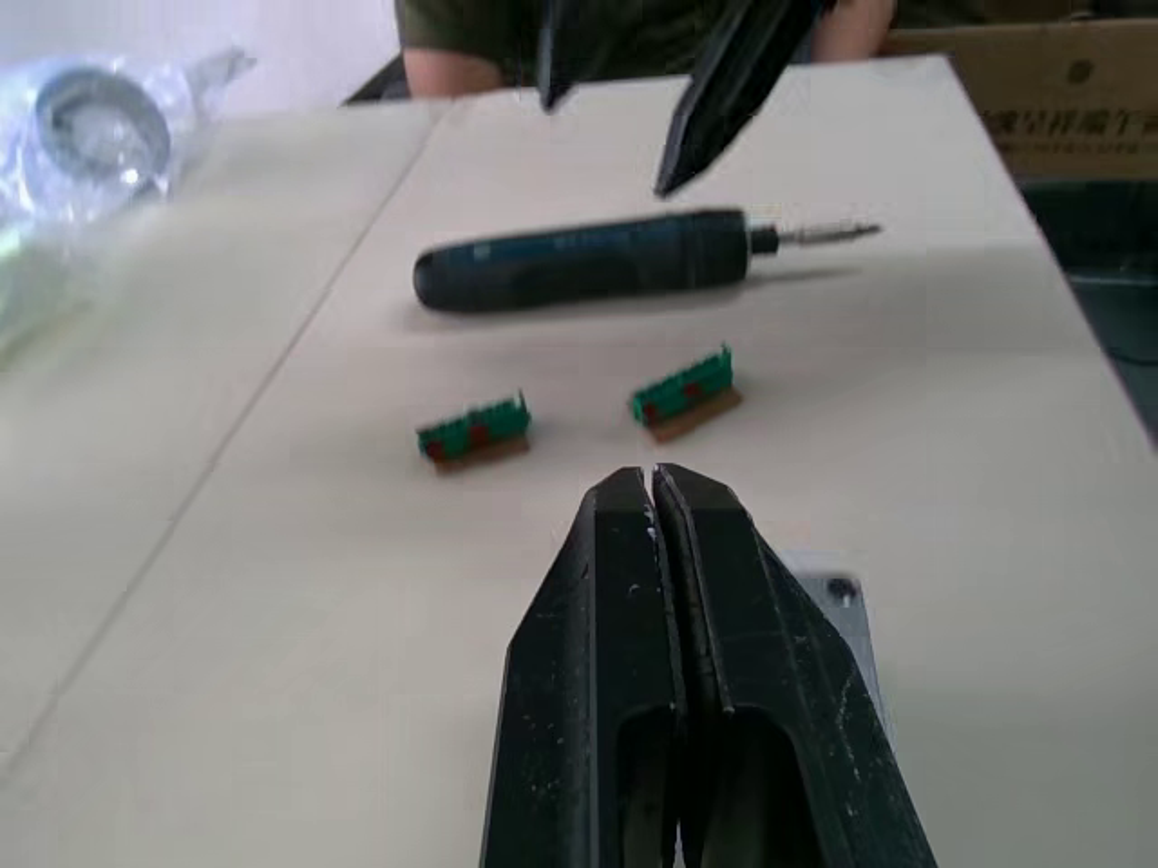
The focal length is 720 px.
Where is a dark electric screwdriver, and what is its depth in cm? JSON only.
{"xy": [701, 248], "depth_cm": 34.8}
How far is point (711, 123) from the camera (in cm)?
19.1
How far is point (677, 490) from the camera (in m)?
0.083
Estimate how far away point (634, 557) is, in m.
0.071
